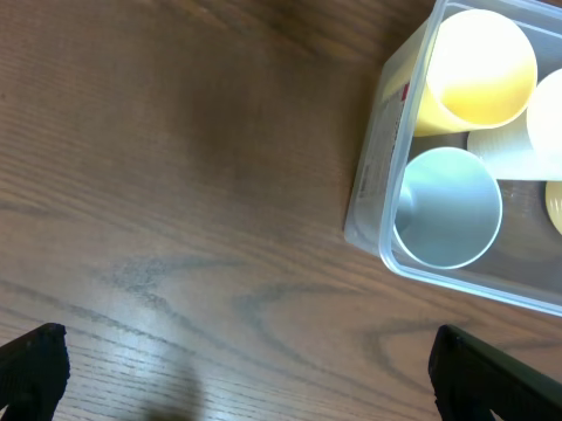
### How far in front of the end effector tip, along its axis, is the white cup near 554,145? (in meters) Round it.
0.17 m in the pointing direction.

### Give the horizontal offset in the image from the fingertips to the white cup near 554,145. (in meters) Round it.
0.20 m to the right, roughly.

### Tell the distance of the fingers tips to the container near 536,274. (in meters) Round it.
The fingertips are 0.36 m from the container near 536,274.

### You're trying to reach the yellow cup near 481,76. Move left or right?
Right!

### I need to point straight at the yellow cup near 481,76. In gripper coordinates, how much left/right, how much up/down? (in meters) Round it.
To center the yellow cup near 481,76 on the tool axis, the gripper moves 0.17 m to the right and 0.04 m up.

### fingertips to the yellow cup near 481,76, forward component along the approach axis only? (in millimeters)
About 210 mm along the axis.

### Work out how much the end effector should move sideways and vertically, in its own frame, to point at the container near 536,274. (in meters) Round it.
Aligning the claw with the container near 536,274 in the gripper's frame takes 0.26 m to the right and 0.13 m down.

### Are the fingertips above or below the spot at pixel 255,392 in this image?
In the image, the fingertips are above the spot at pixel 255,392.

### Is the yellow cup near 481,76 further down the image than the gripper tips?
No.

